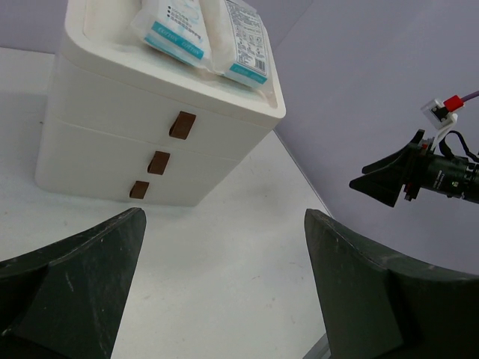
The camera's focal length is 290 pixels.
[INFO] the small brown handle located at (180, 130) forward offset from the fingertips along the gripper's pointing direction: 19.0 centimetres
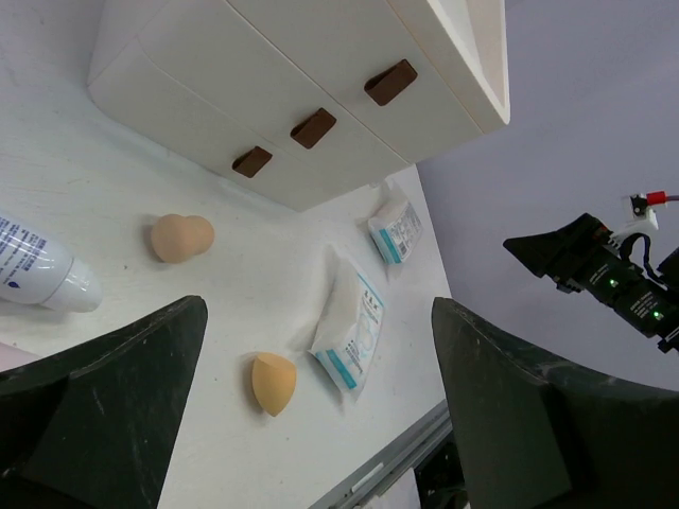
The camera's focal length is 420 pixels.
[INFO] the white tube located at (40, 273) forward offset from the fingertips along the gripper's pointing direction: 5.9 centimetres
